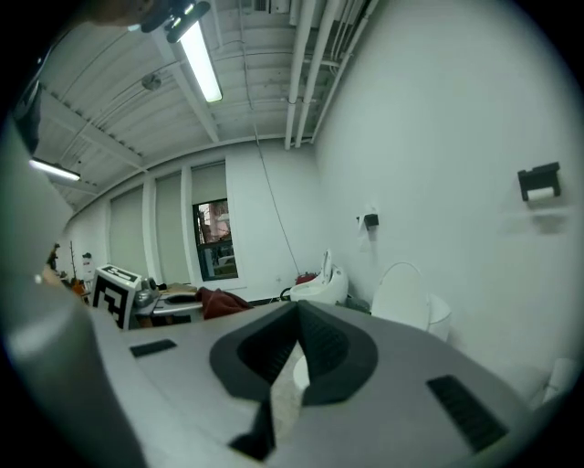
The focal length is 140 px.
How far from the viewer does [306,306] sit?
0.095m

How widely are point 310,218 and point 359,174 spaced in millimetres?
1120

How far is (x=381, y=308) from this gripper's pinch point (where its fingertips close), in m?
0.782

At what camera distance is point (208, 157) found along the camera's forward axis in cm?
201.3

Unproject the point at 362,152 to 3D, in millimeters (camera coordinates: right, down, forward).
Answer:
(588, -726, 1076)

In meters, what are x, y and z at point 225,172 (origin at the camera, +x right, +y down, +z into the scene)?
(-1.209, -1.019, 2.069)

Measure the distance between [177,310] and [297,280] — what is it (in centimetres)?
187.1

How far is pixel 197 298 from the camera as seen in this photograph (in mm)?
178

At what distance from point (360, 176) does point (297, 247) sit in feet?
4.513

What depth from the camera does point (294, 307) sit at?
0.323 feet

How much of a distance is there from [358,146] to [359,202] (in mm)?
541

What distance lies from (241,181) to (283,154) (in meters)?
0.854

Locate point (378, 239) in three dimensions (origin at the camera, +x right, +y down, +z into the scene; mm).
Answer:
(699, 55, 1098)

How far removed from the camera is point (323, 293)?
4.327 feet

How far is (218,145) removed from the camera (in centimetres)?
192.8

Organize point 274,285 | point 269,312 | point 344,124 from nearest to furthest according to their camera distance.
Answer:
point 269,312 → point 344,124 → point 274,285

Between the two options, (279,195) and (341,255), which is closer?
(341,255)

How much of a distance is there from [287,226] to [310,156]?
1289 mm

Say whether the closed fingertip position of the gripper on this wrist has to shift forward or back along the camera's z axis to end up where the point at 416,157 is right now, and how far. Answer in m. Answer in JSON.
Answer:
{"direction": "forward", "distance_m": 0.494}

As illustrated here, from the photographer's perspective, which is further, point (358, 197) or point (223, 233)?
point (223, 233)

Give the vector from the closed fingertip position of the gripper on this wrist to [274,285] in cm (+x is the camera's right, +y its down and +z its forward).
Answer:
(-36.5, 79.3, 200.4)

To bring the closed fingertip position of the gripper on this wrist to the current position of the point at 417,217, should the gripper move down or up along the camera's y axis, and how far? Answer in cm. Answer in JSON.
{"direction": "up", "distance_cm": 14.9}

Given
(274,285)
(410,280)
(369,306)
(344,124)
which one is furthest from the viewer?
(274,285)

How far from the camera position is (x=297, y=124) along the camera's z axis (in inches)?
73.23

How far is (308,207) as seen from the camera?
7.249 ft

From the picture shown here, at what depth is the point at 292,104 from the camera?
50.24 inches

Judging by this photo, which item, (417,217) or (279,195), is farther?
(279,195)
